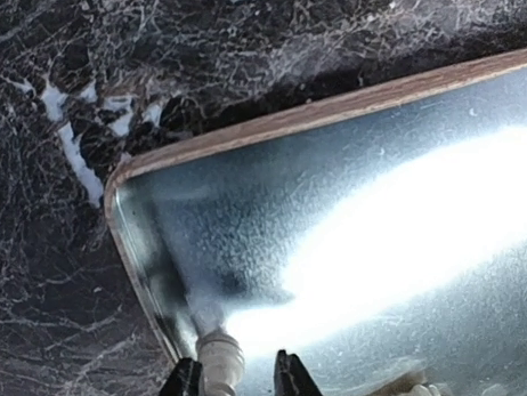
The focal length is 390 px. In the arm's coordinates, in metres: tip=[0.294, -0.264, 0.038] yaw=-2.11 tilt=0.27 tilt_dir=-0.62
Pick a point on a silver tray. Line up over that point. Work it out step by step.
Silver tray: pixel (389, 232)
Going straight down, the gripper lands at: (237, 327)
Gap right in the image ~ 0.045 m
Gap up in the image ~ 0.030 m
Image right, in the arm's axes = (cos(yaw), sin(yaw)) = (cos(-2.11), sin(-2.11)) = (-0.513, -0.858)
Image up, in the arm's axes = (-sin(yaw), cos(yaw)) = (0.858, -0.513)
Move = gap right * image right + gap up * image up = 0.045 * (-0.513, -0.858) + 0.030 * (0.858, -0.513) = (0.003, -0.054) m
Target = tip + move = (0.294, -0.264) + (0.003, -0.054) = (0.297, -0.318) m
Length of the move = sqrt(0.003**2 + (-0.054)**2) = 0.054 m
Lined up already (within 0.02 m)? 0.054 >= 0.02, so no
